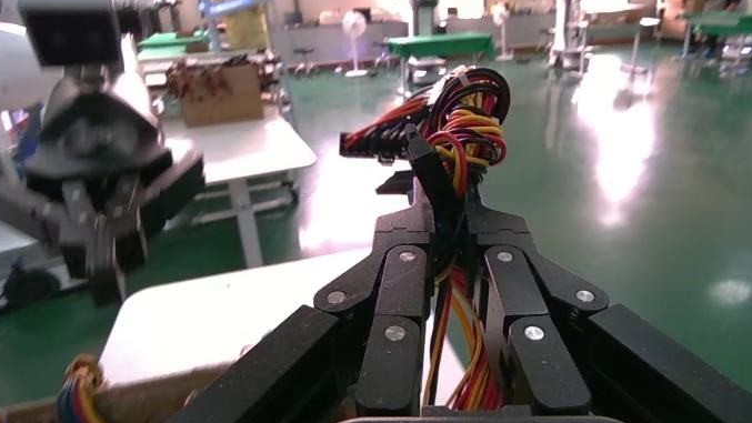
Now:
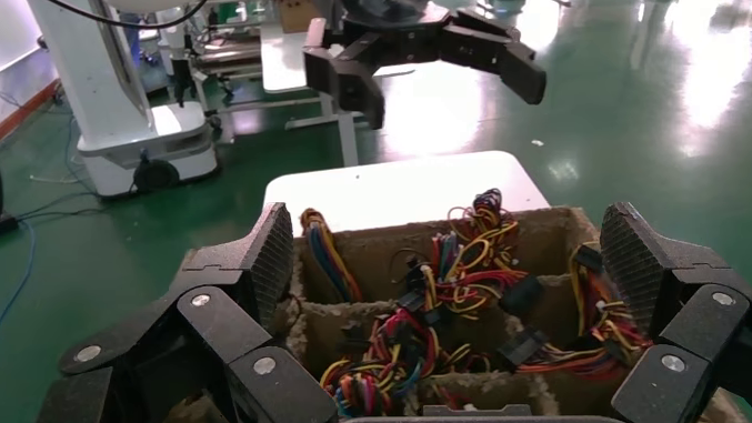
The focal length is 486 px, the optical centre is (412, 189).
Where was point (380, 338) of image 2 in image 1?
out of view
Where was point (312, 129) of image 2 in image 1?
[221, 224]
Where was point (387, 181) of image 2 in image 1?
[263, 288]
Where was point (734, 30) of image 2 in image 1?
[630, 110]
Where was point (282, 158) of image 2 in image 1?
[187, 256]
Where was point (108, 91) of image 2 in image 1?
out of view
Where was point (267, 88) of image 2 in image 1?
hidden
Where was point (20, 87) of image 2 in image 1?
out of view
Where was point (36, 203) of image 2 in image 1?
out of view
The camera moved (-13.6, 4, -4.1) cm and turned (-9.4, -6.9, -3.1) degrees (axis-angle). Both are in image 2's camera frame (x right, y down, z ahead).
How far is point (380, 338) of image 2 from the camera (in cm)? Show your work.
Same point in image 1: out of view, so can't triangulate
Estimated depth: about 34.8 cm
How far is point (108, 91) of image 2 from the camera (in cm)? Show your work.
Same point in image 1: out of view, so can't triangulate
Estimated depth: about 201.8 cm
